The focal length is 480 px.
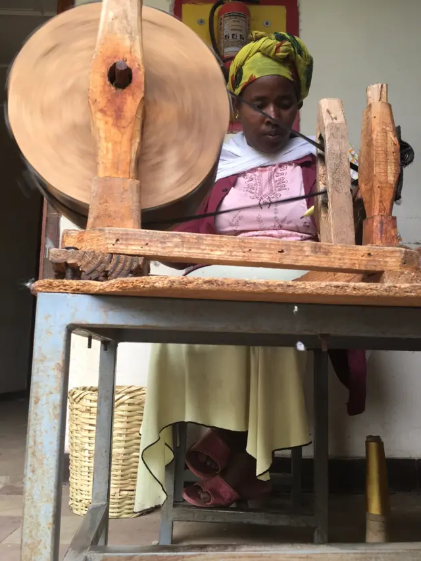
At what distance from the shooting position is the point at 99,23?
2.39ft

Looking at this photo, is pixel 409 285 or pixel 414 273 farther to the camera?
pixel 414 273

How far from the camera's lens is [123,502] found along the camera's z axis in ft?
4.73

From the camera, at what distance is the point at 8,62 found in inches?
136

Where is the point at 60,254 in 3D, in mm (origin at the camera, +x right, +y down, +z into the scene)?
(-183, -32, 580)

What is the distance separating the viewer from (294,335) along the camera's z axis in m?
0.96

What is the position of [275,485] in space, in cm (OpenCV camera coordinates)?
(22, 70, 162)

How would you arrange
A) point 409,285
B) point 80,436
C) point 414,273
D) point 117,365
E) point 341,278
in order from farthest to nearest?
point 117,365, point 80,436, point 341,278, point 414,273, point 409,285

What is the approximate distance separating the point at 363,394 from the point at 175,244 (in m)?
0.92

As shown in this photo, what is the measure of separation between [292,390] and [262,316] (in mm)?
630

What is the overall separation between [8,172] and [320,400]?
423 centimetres

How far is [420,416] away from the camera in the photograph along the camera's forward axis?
1.79 metres

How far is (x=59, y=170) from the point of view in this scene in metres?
0.73

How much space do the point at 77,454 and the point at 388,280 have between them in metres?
1.19

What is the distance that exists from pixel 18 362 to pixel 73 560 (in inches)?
160

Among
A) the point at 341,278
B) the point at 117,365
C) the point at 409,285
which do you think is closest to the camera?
the point at 409,285

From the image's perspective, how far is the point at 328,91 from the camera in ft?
6.33

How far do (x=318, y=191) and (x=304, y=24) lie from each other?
1356 mm

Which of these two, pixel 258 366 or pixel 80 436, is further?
pixel 80 436

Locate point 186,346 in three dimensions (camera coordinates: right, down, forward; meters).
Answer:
(-0.06, 0.17, 1.21)

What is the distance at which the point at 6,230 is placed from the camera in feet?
15.1

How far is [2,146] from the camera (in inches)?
173
